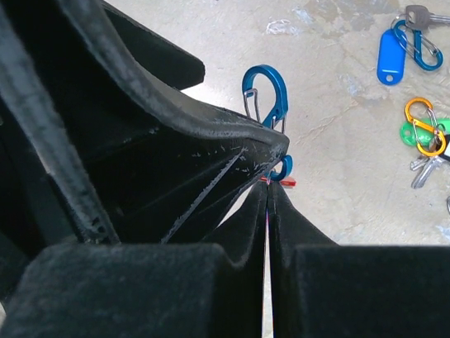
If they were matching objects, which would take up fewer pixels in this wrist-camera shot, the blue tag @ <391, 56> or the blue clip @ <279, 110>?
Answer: The blue tag
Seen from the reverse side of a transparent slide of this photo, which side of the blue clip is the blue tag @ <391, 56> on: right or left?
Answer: Left
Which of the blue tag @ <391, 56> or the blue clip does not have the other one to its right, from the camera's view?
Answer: The blue tag
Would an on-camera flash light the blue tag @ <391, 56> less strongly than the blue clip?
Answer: Yes
